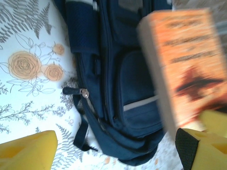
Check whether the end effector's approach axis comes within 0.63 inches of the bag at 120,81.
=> No
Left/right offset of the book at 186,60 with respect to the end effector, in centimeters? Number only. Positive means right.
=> 9.2
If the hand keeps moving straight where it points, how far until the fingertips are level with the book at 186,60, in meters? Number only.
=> 0.108
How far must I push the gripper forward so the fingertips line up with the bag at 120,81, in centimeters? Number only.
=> 14.6
